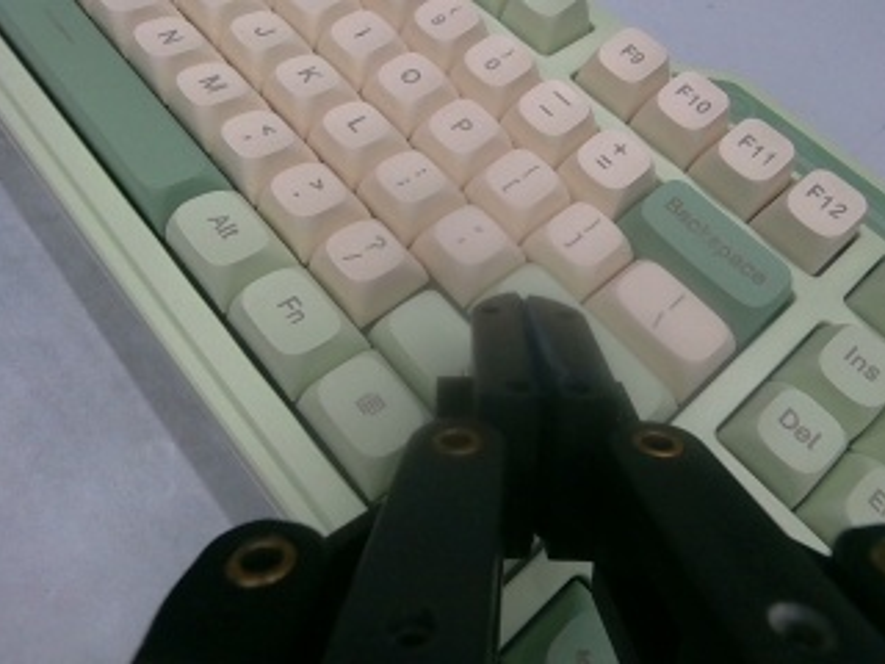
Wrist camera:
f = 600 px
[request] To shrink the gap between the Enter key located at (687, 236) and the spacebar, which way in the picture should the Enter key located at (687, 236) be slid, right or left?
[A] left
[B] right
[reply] A
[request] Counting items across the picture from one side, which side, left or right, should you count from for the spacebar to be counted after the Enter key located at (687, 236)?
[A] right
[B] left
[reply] A
